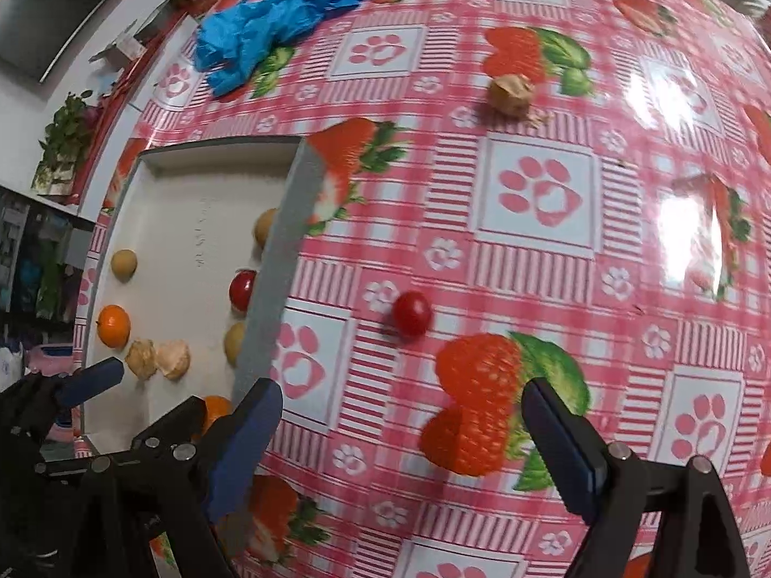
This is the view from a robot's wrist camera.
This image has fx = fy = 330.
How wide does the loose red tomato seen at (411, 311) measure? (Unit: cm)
Approx. 2.1 centimetres
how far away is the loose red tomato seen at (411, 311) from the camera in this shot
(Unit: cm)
Approx. 16.4 centimetres
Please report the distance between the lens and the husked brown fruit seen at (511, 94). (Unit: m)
Approx. 0.163 metres
